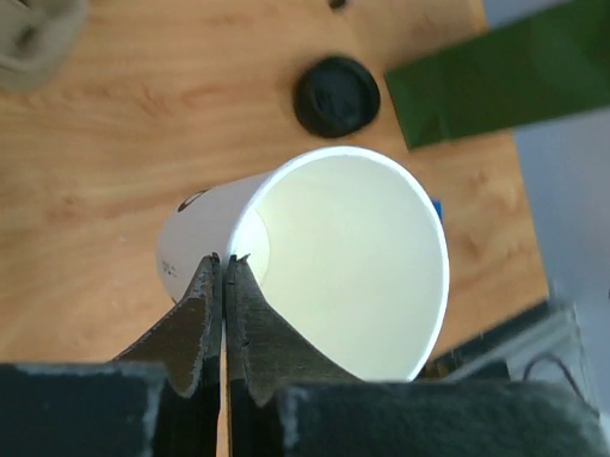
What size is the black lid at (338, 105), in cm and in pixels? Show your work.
Real size ≈ 8.5 cm
Opposite edges: (317, 62), (352, 131)
Apparent size = √((352 − 317)² + (131 − 62)²) = 77 px
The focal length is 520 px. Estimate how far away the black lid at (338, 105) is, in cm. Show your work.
Depth = focal length × real size / apparent size = 520 × 8.5 / 77 = 57.4 cm
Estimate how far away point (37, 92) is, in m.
0.450
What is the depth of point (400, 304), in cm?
18.4
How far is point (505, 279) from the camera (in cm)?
75.1
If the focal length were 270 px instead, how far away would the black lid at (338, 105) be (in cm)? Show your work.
Depth = focal length × real size / apparent size = 270 × 8.5 / 77 = 29.8 cm
